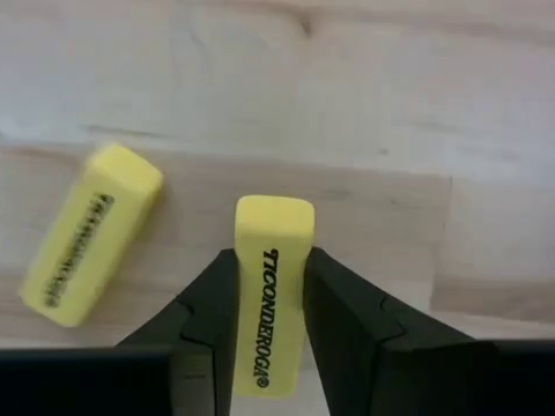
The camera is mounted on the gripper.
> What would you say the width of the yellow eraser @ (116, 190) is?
Approximately 2.2 centimeters.
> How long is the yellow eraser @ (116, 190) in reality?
5.9 centimeters or so.
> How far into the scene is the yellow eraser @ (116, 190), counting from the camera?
About 11.2 centimeters from the camera.
